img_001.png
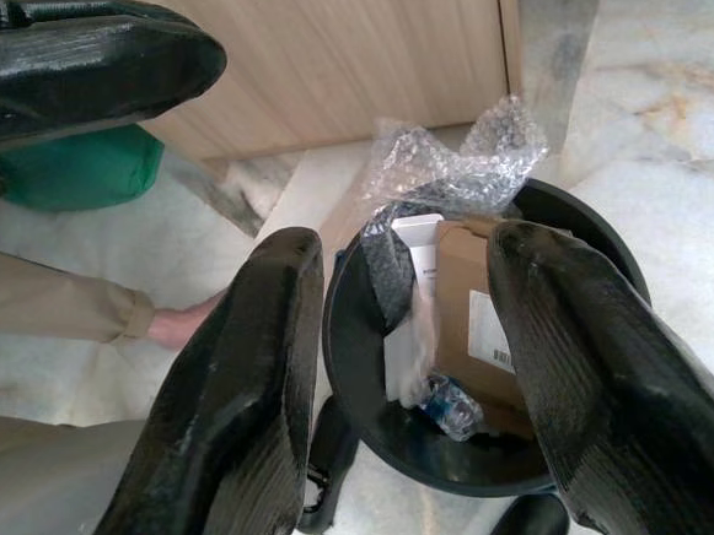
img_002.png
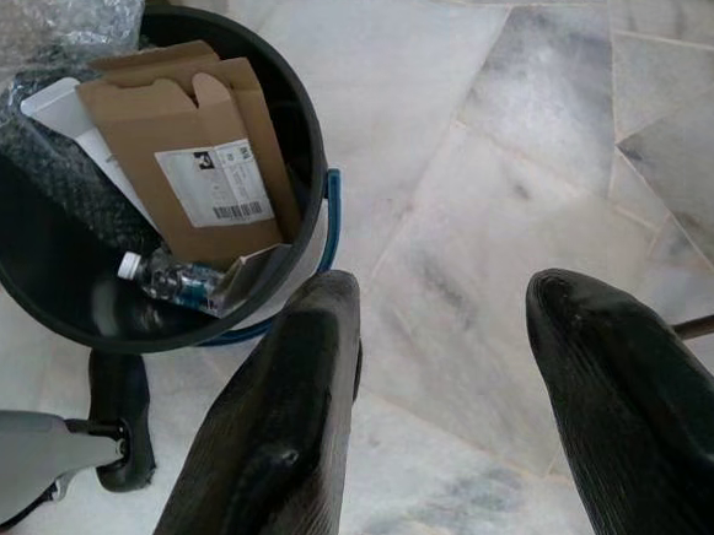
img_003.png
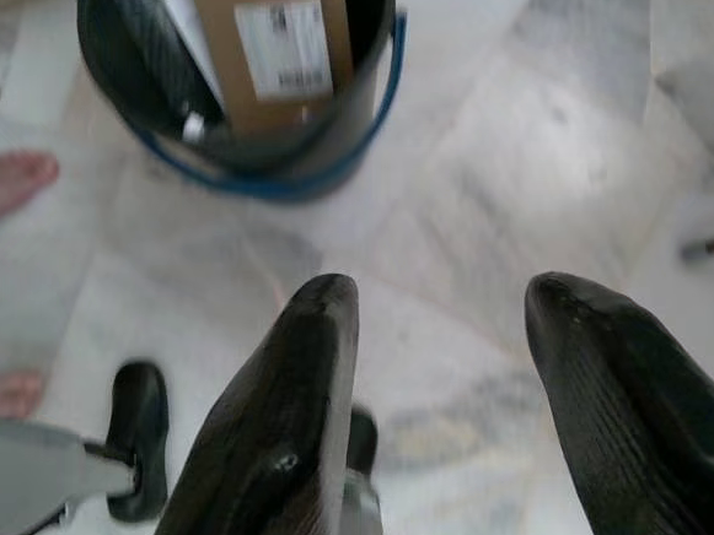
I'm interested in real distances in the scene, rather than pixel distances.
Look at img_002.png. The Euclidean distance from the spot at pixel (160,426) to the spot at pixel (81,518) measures 5.9 inches.
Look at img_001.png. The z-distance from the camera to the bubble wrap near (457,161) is 17.1 inches.
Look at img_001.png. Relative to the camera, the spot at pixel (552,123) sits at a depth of 29.1 inches.
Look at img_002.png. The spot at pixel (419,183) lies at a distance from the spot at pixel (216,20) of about 12.9 inches.
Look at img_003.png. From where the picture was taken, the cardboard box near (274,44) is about 19.4 inches away.
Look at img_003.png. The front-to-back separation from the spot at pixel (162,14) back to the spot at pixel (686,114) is 6.3 inches.
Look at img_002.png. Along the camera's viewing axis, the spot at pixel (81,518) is 25.3 inches out.
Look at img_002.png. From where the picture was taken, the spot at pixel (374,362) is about 24.9 inches away.
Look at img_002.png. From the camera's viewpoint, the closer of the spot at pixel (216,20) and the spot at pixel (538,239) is the spot at pixel (216,20).
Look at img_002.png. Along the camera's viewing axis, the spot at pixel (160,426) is 25.3 inches out.
